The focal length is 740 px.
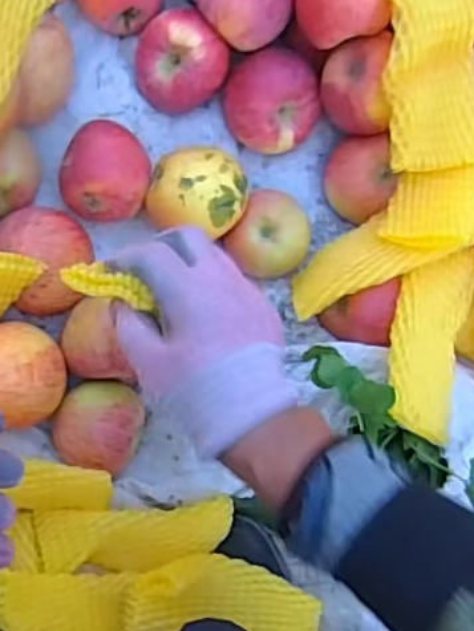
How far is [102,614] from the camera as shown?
503 millimetres

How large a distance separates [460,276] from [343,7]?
212mm

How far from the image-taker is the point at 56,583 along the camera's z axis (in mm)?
487

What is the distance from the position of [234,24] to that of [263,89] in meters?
0.050

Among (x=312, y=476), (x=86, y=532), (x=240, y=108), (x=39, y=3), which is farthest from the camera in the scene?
(x=240, y=108)

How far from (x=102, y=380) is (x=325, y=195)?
0.237 metres

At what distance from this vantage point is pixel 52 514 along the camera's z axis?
0.525 meters

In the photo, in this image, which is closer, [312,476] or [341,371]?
[312,476]

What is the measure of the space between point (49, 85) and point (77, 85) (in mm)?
47

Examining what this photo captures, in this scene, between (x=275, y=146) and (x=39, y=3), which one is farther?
(x=275, y=146)

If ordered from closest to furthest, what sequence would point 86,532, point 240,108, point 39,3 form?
point 39,3
point 86,532
point 240,108

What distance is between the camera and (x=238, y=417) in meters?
0.381

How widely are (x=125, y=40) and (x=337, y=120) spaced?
0.178m

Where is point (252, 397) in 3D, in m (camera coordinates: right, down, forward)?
(0.007, 0.043, 0.385)

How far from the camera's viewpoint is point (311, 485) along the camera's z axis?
1.205 feet

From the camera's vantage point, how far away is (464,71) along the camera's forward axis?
1.730 ft

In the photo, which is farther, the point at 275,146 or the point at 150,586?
the point at 275,146

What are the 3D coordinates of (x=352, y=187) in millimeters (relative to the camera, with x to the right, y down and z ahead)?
(87, -98, 591)

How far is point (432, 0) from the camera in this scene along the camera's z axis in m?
0.497

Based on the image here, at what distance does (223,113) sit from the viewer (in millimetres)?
595

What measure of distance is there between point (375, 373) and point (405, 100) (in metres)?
0.192

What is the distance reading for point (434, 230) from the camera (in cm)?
53.3

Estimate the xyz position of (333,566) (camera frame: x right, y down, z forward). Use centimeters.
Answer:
(4.6, 12.2, 36.3)
